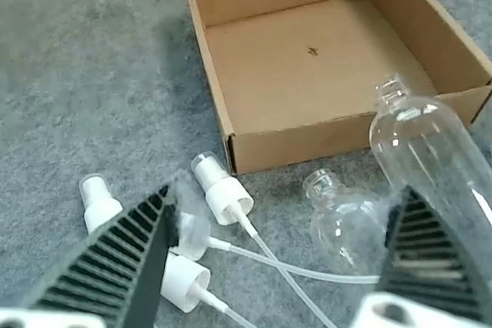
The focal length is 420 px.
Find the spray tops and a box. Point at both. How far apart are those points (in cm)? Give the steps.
Spray tops: at (222, 194), depth ≈ 22.6 cm
Box: at (335, 135), depth ≈ 23.3 cm
Offset in the image plane ≈ 7.1 cm
Depth offset = 23.3 − 22.6 = 0.7 cm
Distance = √(offset in the image plane² + depth offset²) = √(7.1² + 0.7²) = 7.1 cm
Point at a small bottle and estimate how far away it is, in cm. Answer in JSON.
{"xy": [344, 220], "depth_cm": 22.7}
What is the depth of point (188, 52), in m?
0.331
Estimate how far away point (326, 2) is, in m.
0.339
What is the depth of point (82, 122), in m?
0.299
